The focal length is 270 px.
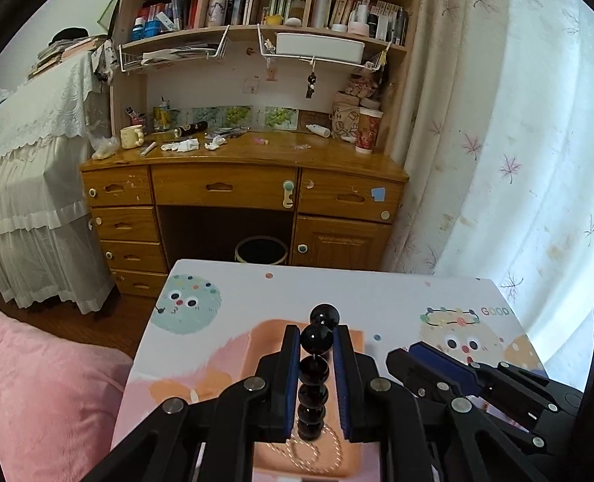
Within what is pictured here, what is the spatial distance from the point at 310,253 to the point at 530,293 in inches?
27.75

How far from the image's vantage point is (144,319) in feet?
3.40

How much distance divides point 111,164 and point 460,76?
107.3 centimetres

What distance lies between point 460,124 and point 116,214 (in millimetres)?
1138

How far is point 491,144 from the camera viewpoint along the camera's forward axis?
402mm

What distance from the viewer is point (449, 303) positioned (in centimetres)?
41.1

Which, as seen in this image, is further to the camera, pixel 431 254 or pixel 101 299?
pixel 101 299

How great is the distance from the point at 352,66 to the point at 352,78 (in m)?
0.26

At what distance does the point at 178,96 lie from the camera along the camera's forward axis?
106.8cm

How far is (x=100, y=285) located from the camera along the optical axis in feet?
3.26

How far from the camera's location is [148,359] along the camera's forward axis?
0.908 feet

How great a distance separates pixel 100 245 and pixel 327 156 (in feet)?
3.43

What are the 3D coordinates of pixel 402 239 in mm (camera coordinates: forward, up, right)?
(825, 11, 345)

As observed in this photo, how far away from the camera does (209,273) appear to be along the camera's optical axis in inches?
16.64

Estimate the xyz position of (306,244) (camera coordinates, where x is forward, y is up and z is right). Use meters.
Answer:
(0.912, -0.011, 0.032)

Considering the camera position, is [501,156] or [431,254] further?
[431,254]

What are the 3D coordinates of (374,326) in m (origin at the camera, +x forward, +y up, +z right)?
(0.360, -0.124, 0.113)

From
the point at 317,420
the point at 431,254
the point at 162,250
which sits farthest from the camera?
the point at 162,250

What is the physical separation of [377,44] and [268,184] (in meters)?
0.66

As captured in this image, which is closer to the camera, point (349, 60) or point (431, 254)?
point (431, 254)

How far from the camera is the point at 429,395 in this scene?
0.347ft

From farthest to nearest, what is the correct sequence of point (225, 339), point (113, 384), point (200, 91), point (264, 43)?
point (200, 91) → point (264, 43) → point (113, 384) → point (225, 339)

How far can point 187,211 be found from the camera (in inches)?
41.37
